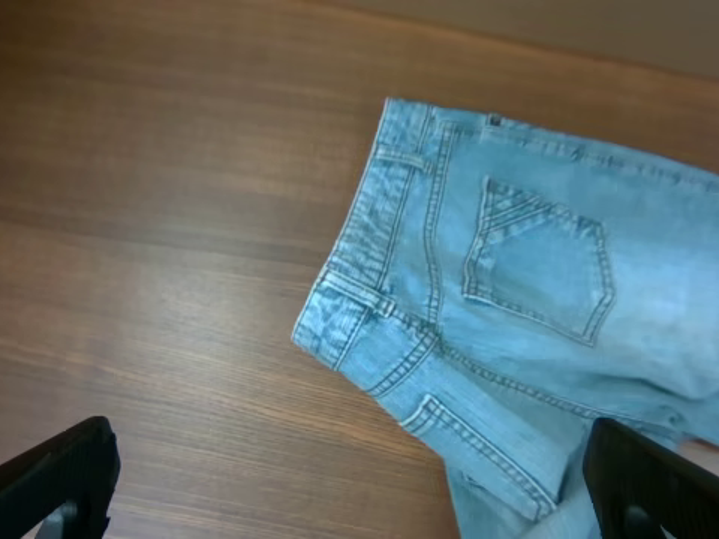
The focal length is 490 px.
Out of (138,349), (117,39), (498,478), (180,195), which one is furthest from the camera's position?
(117,39)

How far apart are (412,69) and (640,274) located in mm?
267

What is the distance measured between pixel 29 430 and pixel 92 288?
118 millimetres

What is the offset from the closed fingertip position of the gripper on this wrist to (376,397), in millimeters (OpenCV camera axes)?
(14, 57, 252)

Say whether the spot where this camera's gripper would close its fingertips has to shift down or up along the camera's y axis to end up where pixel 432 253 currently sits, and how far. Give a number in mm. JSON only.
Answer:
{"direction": "up", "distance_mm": 47}

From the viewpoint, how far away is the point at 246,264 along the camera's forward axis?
404mm

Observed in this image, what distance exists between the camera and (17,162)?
42.4 centimetres

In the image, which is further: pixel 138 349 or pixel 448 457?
pixel 138 349

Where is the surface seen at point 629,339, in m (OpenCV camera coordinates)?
(0.217, 0.056, 0.390)

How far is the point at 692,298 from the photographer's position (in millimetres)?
399

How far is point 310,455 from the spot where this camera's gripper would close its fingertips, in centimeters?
29.7

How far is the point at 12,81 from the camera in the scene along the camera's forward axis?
0.443 metres

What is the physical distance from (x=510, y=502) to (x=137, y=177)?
1.306 ft

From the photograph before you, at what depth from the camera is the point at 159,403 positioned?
0.377m

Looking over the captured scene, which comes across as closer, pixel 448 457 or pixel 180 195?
pixel 448 457

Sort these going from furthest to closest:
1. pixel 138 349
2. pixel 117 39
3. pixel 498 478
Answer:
pixel 117 39
pixel 138 349
pixel 498 478

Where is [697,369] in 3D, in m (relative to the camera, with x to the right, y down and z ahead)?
(0.269, 0.079, 0.385)

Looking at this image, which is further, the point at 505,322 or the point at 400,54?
the point at 400,54

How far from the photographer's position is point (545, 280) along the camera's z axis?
39.9cm

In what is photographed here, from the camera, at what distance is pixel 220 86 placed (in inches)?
17.40

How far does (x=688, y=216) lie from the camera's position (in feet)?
1.361

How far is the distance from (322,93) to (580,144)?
9.17 inches

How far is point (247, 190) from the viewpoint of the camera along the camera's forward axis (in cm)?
41.8

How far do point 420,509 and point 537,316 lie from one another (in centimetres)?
17.4

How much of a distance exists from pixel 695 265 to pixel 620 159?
10.9cm

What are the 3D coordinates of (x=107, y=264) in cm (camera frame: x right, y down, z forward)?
(-21.1, -0.4, 40.3)

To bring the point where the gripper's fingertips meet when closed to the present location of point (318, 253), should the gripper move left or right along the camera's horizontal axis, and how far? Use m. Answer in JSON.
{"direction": "left", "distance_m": 0.033}
